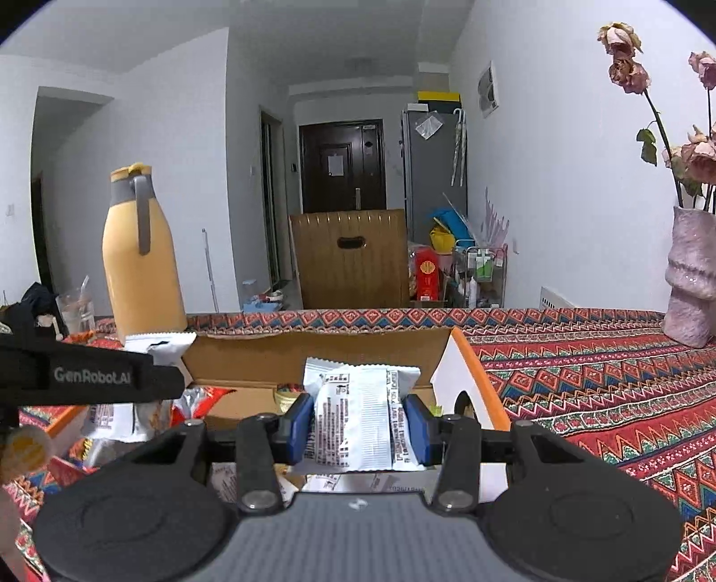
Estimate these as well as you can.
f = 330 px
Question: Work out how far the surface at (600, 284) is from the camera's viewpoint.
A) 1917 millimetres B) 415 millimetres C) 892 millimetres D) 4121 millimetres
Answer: C

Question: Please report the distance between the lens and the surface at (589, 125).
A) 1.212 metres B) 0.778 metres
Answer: B

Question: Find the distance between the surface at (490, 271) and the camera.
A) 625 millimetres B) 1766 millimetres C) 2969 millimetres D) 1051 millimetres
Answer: B

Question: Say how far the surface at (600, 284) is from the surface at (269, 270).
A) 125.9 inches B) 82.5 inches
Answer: A

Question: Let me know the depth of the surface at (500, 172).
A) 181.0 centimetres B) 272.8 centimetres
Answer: A

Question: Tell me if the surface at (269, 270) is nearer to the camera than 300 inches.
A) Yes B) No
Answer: A

